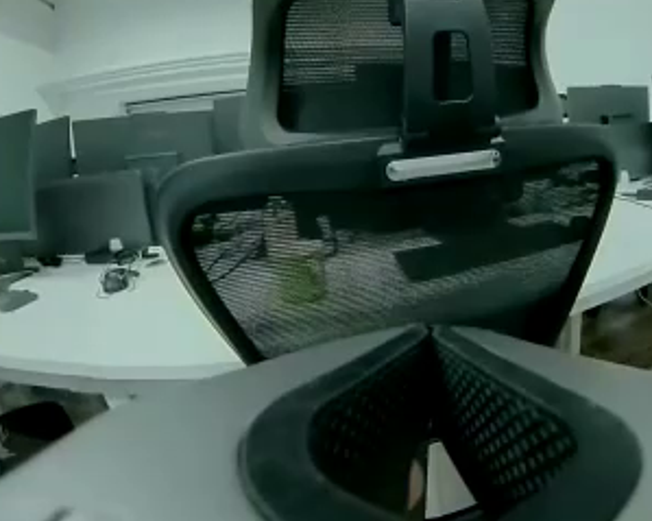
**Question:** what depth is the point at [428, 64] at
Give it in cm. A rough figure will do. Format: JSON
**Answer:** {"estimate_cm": 18}

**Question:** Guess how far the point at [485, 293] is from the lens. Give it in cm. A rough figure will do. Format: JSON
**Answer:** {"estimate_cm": 36}

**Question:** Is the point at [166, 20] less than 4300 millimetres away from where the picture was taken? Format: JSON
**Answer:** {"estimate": true}

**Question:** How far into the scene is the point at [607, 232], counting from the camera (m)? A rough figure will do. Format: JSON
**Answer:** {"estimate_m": 0.56}

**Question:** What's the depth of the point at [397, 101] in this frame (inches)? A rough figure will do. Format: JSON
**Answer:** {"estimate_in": 10}

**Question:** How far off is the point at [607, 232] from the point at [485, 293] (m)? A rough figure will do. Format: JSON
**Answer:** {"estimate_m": 0.48}

